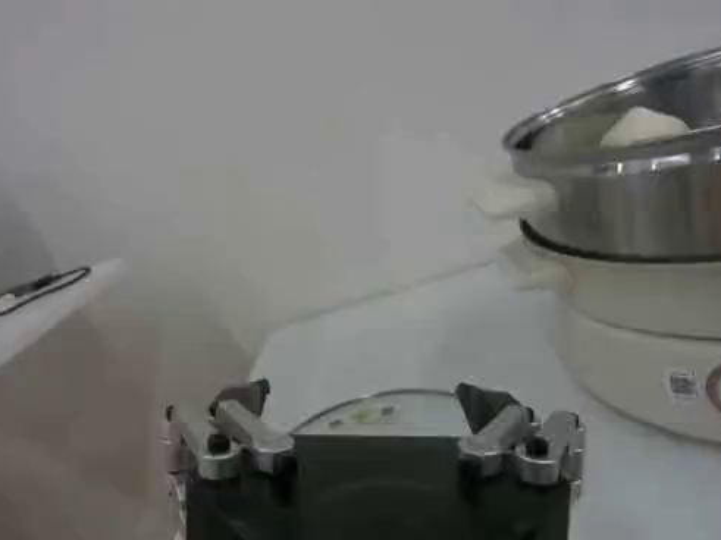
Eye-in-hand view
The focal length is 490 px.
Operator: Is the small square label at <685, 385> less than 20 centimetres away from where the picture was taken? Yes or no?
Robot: No.
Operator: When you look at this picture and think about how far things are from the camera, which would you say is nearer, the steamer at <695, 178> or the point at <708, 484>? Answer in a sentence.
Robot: Between the steamer at <695, 178> and the point at <708, 484>, the one more in the foreground is the steamer at <695, 178>.
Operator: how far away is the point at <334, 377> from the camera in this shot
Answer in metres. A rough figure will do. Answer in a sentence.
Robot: The range from the camera to the point at <334, 377> is 0.59 metres.
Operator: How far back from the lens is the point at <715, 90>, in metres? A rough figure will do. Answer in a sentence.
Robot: The point at <715, 90> appears at a camera distance of 0.44 metres.
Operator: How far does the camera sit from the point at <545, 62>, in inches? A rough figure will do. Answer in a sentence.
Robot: Relative to the camera, the point at <545, 62> sits at a depth of 24 inches.
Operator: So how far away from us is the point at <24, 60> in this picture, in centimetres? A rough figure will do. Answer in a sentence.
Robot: The depth of the point at <24, 60> is 68 centimetres.
